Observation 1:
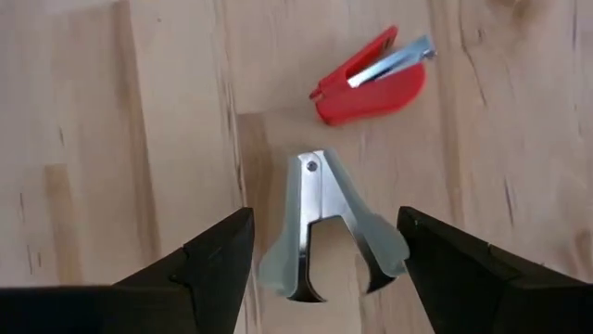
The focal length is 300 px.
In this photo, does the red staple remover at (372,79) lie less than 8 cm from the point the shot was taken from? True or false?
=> false
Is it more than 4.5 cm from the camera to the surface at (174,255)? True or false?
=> true
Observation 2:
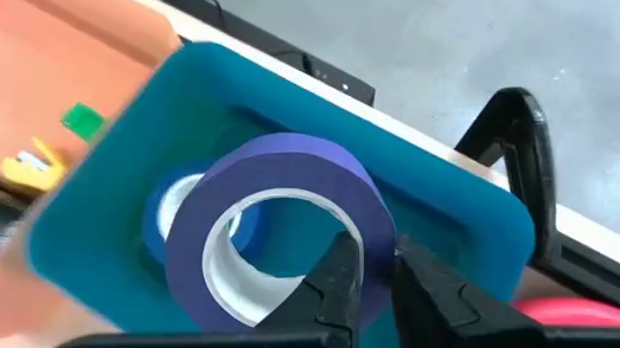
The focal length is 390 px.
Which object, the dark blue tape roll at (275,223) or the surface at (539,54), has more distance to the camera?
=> surface at (539,54)
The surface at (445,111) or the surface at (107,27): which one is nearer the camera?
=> surface at (107,27)
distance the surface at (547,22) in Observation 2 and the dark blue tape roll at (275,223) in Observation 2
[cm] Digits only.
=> 143.5
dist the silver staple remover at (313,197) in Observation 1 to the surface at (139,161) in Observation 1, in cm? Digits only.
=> 8.7
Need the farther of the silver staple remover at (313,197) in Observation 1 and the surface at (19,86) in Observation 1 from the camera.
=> surface at (19,86) in Observation 1
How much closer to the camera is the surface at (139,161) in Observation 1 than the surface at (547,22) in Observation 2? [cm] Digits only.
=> 111.7
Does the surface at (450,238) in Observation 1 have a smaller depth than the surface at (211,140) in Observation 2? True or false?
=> true
